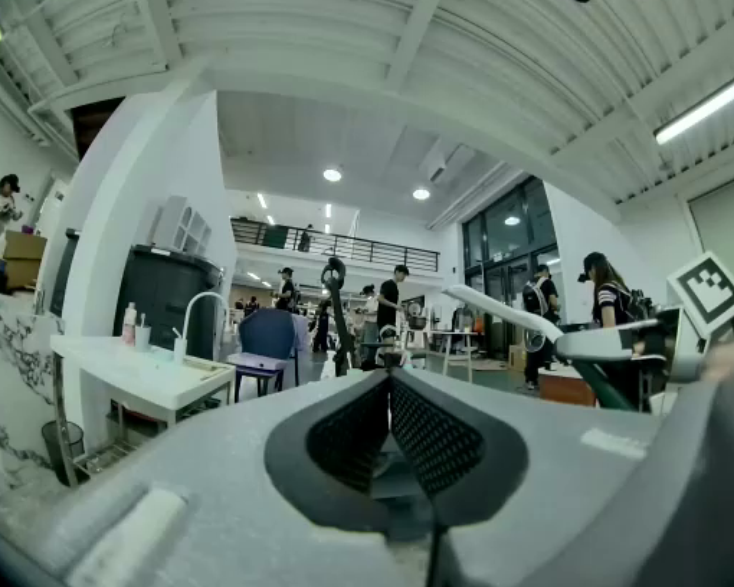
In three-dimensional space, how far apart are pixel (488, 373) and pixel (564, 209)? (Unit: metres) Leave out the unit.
3.44
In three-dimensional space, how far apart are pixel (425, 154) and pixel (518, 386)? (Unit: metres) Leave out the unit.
5.32
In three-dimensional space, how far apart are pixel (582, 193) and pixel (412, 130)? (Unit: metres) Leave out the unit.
3.84
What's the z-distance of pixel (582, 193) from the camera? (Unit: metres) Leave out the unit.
1.72
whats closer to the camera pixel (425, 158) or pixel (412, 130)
pixel (412, 130)
